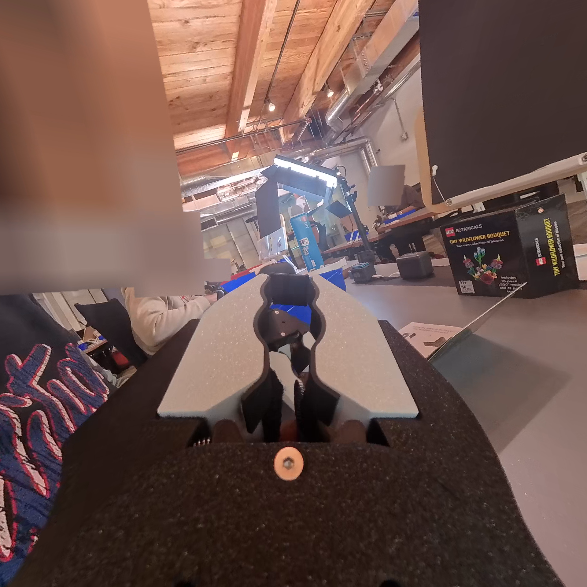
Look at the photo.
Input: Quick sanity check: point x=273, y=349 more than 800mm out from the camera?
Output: no
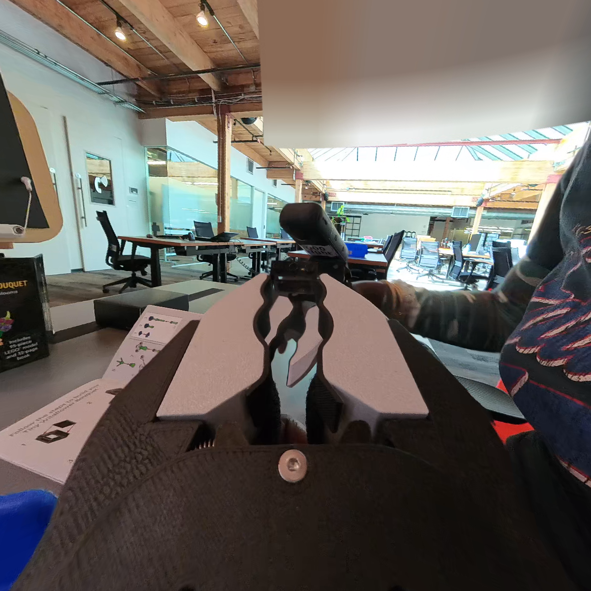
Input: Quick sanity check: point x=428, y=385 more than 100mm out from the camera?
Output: no
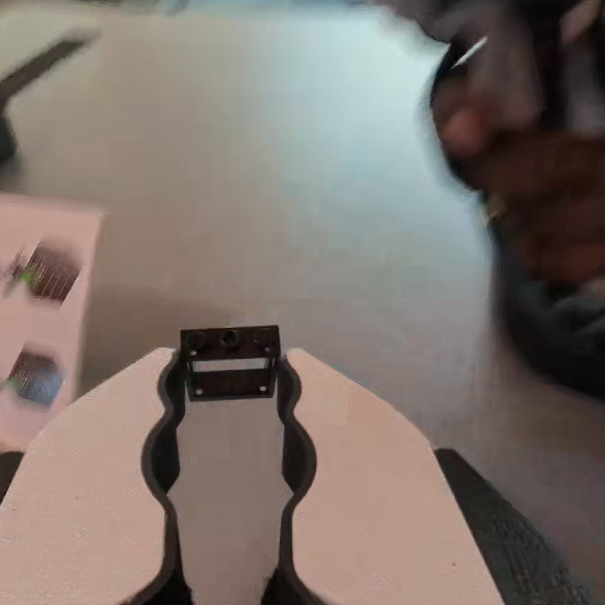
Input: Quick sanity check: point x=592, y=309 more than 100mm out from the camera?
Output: yes
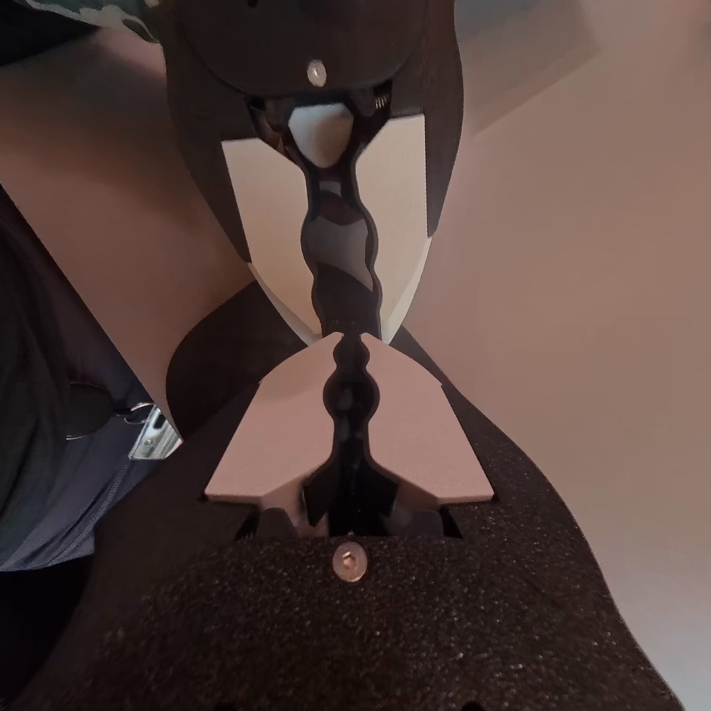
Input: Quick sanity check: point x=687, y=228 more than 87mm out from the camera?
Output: yes
